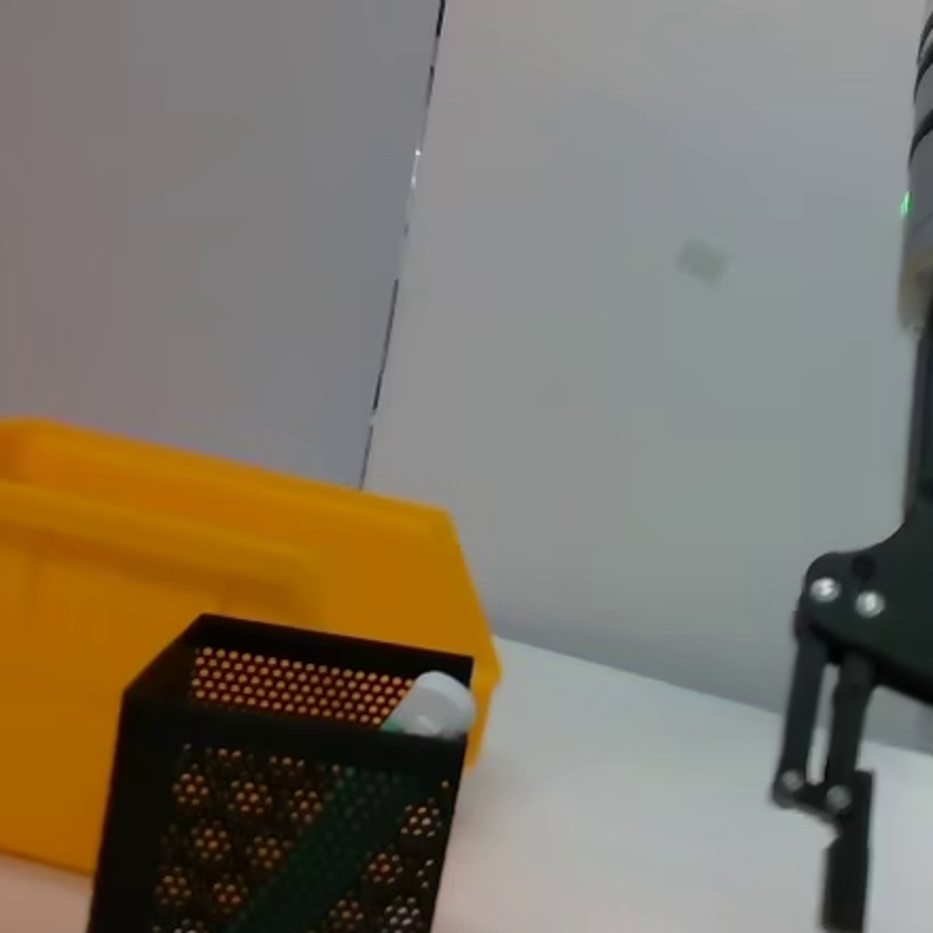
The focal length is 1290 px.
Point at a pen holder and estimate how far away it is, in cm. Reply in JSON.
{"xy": [268, 838], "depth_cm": 26.9}
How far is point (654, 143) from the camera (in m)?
0.838
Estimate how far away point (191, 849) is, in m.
0.268
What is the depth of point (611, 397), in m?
0.858
